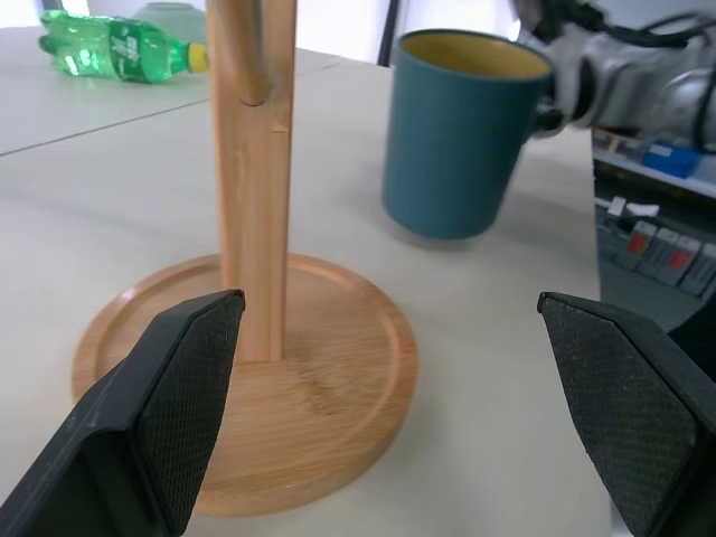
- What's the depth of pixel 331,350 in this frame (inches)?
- Roughly 7.0 in from the viewpoint.
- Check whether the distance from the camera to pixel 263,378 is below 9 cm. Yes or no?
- No.
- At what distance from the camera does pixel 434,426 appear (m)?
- Estimated at 0.172 m.
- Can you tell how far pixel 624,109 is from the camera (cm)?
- About 31.2 cm from the camera.
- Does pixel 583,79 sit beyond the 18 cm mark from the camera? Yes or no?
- Yes.
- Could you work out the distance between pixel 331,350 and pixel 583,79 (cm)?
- Looks like 26.4 cm.
